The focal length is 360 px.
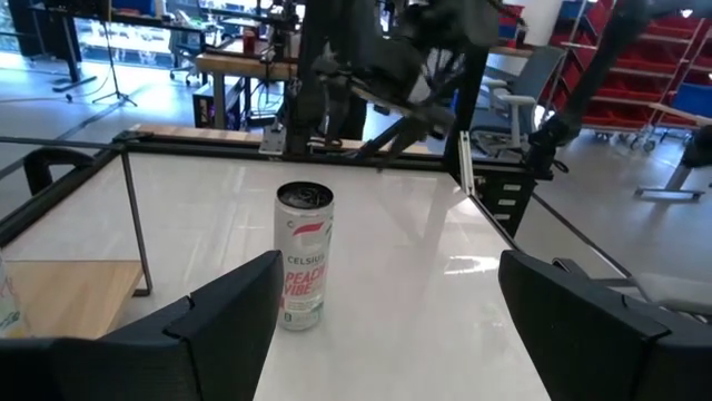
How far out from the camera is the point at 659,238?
252.4cm

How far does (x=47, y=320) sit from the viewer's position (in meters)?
0.31

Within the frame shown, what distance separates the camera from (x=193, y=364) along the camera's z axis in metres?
0.06

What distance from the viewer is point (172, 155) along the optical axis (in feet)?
2.51

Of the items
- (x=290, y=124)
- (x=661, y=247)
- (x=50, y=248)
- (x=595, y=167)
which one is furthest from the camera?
(x=595, y=167)

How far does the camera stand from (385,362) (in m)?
0.39

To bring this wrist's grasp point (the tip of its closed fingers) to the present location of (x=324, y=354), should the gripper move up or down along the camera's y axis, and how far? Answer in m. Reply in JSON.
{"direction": "down", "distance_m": 0.142}

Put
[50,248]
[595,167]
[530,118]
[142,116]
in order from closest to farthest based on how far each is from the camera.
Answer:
[50,248] → [142,116] → [530,118] → [595,167]

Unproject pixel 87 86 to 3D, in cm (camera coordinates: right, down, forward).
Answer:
(-267.8, -115.7, 351.0)

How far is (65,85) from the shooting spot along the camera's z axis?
339.6 cm

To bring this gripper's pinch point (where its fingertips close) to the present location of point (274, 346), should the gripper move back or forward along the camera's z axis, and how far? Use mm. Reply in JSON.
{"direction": "forward", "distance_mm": 274}

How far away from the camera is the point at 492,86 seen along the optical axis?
3604 mm

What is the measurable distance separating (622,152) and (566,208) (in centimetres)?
234.7

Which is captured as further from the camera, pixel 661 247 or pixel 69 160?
pixel 661 247

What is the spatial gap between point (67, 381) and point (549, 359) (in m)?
0.09

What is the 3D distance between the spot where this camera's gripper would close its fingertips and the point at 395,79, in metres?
0.34

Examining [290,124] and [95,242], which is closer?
[95,242]

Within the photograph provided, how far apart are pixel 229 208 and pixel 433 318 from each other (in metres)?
0.38

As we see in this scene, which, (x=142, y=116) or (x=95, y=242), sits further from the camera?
(x=142, y=116)

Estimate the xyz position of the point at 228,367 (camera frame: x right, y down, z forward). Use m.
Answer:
(-0.026, 0.033, 0.072)

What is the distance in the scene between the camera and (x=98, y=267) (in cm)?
37.2

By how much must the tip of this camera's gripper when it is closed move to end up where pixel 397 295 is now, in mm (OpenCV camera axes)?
(42, 105, 376)

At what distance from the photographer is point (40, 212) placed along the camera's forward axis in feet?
1.67

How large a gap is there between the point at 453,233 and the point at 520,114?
10.473 ft

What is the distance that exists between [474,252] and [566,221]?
2.29 m

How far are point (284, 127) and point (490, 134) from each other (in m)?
3.04

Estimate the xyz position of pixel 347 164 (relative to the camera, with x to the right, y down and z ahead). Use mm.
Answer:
(-27, -95, 867)
